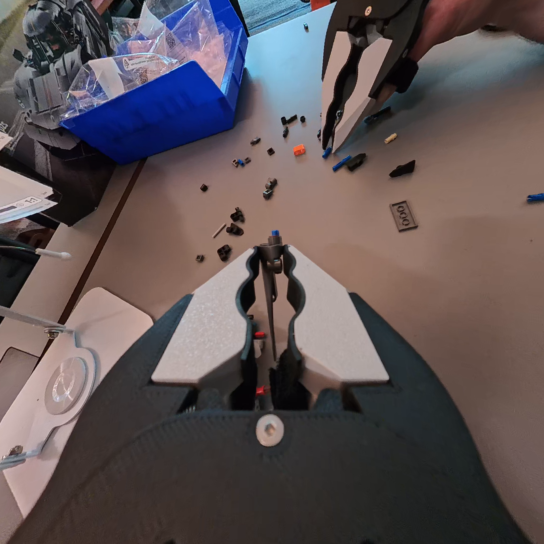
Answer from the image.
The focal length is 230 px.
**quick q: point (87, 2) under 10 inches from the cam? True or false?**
false

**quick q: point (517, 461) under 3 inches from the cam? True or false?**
false

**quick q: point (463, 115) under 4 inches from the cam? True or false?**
false

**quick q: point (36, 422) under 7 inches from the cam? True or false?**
false

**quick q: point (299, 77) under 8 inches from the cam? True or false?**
false

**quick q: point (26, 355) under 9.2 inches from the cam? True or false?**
false

